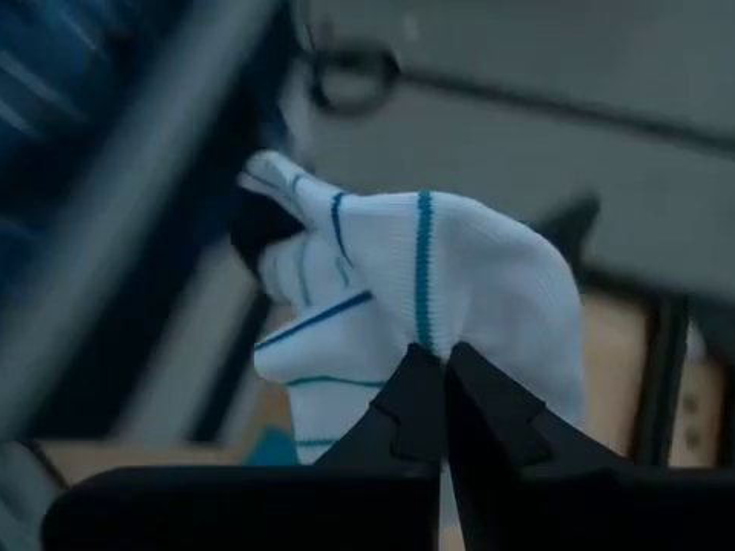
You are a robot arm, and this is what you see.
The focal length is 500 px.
Q1. Which of the spot at (0,476) and the white sock near (426,331) is the camera farther from?
A1. The spot at (0,476).

Q2. Quick check: how far is the white sock near (426,331) from the spot at (48,433)?
A2. 17.5 centimetres.

Q3. What's the range from the camera to the spot at (450,267)?
A3. 10.6 centimetres.

Q4. In three-dimensional space, how far apart are the spot at (702,340) and the spot at (450,267)?
A4. 34.5 centimetres.

Q5. Which has the lower depth value, the spot at (631,282) or the spot at (481,409)?
A5. The spot at (481,409).

Q6. What distance is the spot at (48,433) from the camera at?
A6. 19.9 centimetres.

Q7. What's the extra depth of the spot at (702,340) beyond the spot at (360,444)?
A7. 29.4 centimetres.

